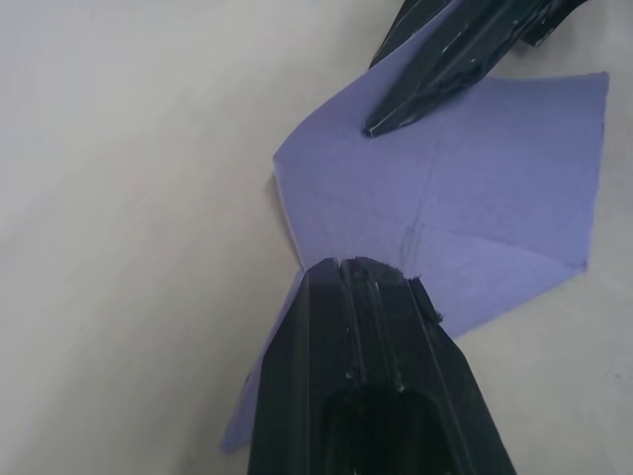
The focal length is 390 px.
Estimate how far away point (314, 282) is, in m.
0.076
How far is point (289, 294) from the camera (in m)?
0.100
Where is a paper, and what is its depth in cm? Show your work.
Location: (471, 198)
Edges: (309, 117), (590, 230)
Apparent size = √((590 − 309)² + (230 − 117)²) = 303 px
Actual size ≈ 8.8 cm
Depth = focal length × actual size / apparent size = 390 × 8.8 / 303 = 11.3 cm
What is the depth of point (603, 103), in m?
0.129
